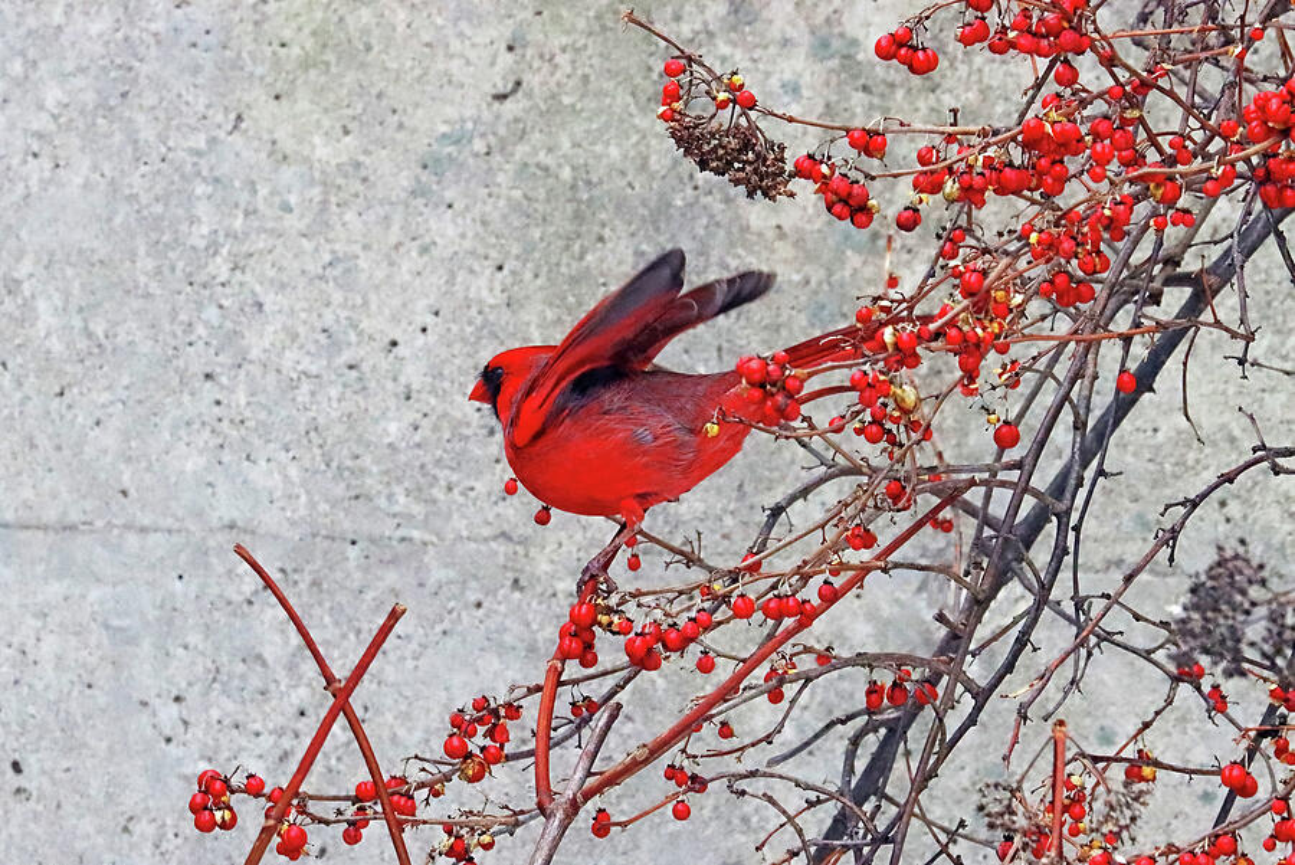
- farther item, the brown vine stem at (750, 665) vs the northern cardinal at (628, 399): The northern cardinal
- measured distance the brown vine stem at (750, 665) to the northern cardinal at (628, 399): 303 mm
